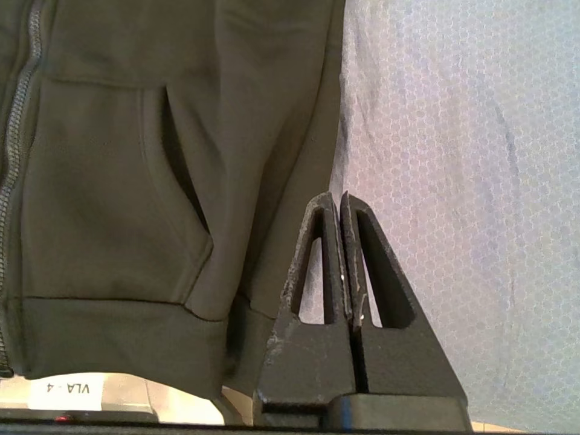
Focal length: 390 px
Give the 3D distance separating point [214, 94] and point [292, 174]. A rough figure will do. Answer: 3 in.
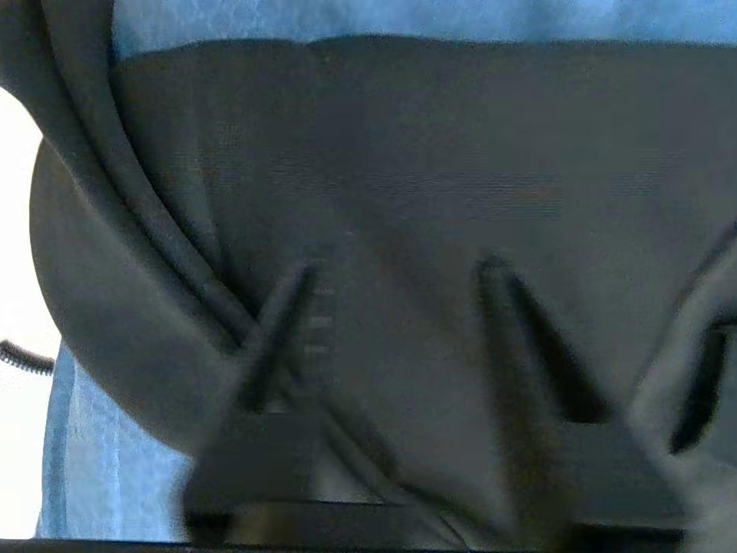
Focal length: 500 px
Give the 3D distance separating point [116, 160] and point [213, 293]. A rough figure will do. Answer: 2 in.
